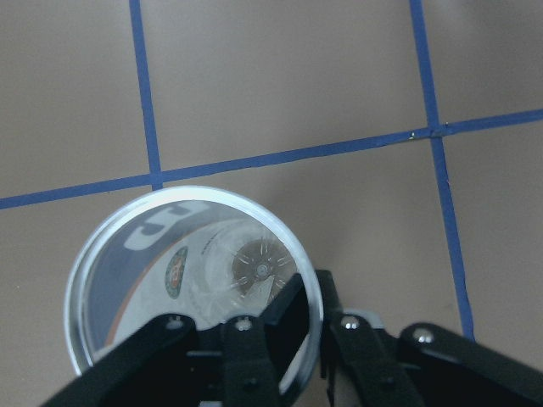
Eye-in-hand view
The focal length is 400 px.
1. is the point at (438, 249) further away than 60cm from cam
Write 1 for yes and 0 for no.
0
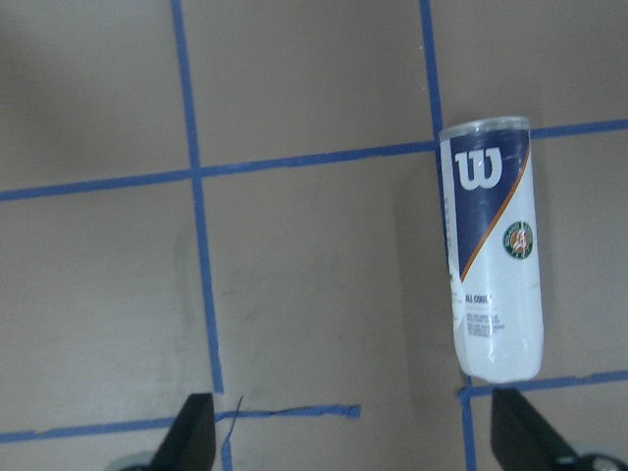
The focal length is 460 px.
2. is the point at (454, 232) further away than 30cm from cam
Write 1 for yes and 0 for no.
1
